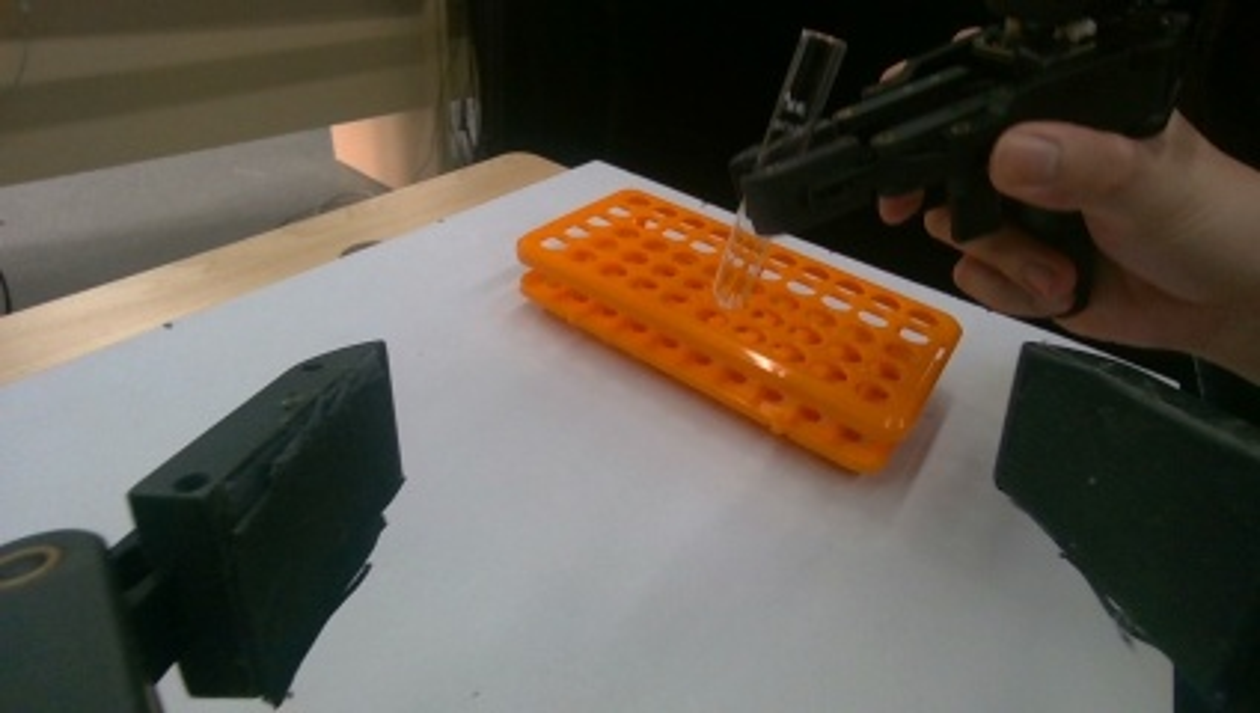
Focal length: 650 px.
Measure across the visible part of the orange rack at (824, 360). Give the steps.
Actual span: about 24.3 cm
Edge pixels: (552, 219), (922, 404)
Span in pixels = sqrt((922 - 552)^2 + (404 - 219)^2) = 414 px
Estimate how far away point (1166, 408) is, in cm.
7.1
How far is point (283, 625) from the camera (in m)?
0.067
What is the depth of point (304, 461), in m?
0.070
